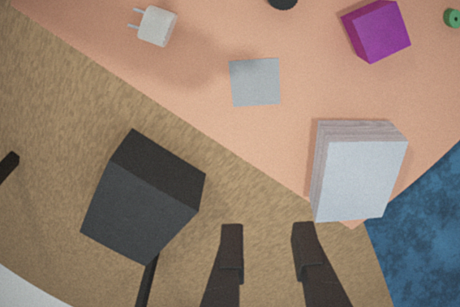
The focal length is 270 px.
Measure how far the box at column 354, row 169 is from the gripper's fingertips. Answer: around 22.0 centimetres
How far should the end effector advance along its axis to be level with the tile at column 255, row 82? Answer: around 21.7 centimetres
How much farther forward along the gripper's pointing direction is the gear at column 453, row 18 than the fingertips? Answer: around 20.0 centimetres
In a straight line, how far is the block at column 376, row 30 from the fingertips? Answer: around 23.1 centimetres
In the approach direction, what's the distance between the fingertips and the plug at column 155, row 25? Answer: around 19.7 centimetres
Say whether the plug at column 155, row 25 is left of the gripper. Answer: yes
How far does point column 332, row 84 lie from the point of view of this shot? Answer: around 30.5 centimetres
